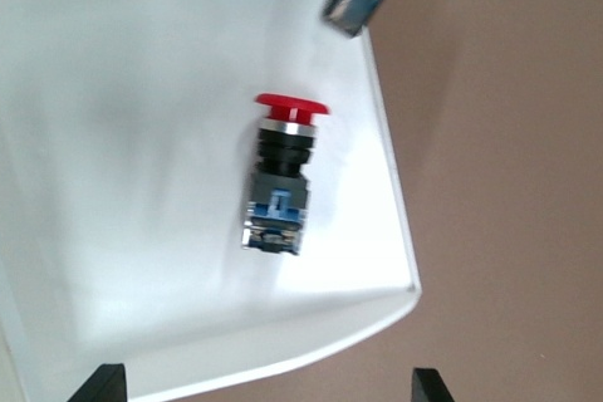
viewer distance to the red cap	25.0 cm.
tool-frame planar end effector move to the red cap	Right 0.4 cm; up 9.7 cm.
